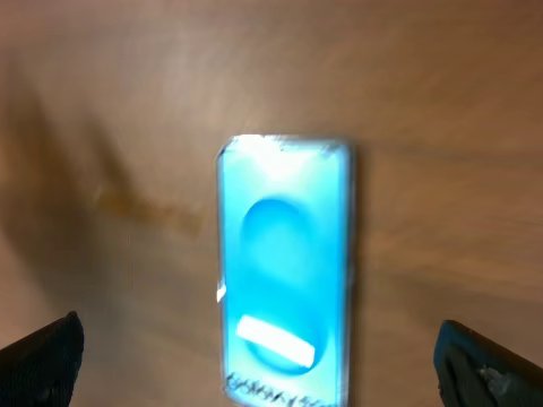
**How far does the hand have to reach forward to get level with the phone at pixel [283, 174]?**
9.1 cm

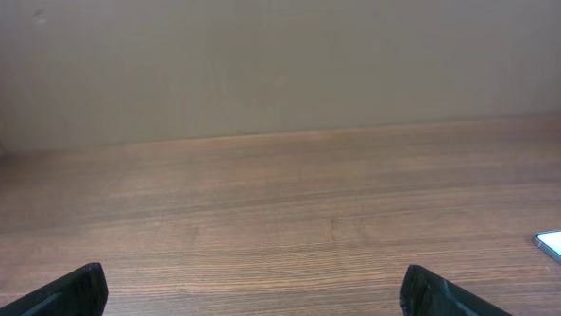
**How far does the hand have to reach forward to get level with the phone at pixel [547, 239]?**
17.8 cm

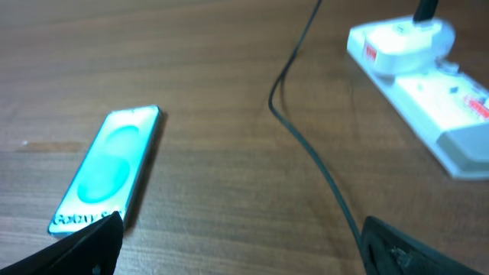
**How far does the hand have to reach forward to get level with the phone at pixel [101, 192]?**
10.5 cm

